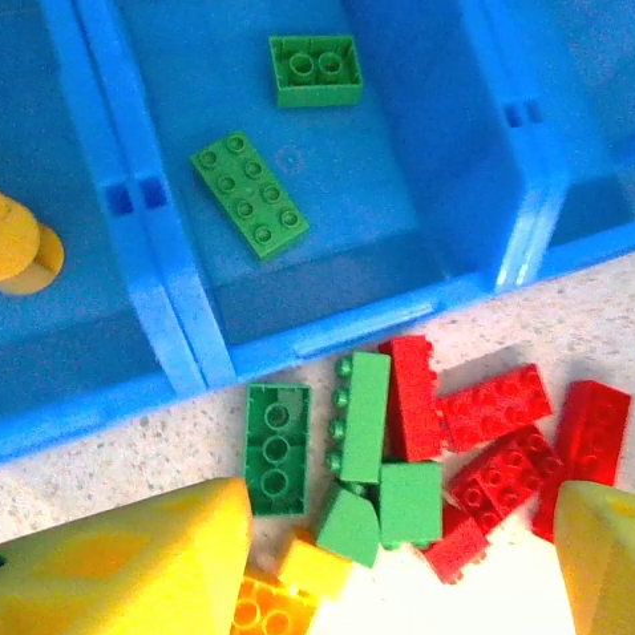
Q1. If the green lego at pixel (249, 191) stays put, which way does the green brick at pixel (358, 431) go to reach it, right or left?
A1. left

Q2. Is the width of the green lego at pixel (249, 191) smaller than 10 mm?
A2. no

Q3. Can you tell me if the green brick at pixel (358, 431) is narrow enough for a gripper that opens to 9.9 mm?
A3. no

